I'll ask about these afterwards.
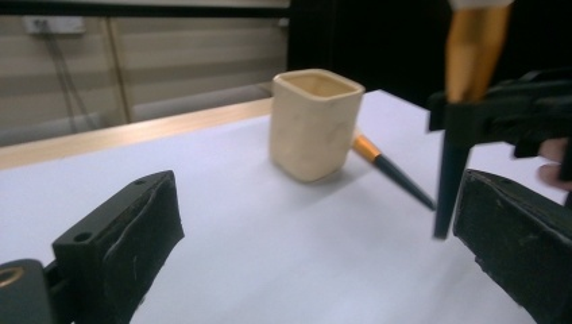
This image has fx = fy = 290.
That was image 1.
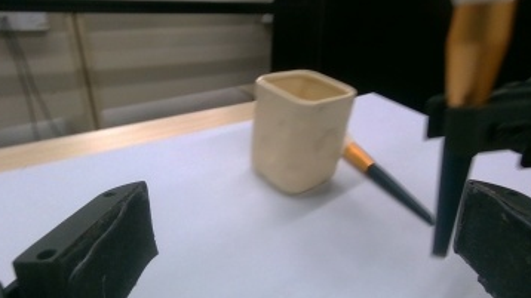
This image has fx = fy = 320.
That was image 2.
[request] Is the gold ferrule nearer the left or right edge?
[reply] right
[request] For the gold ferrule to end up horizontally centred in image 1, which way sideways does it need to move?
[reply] left
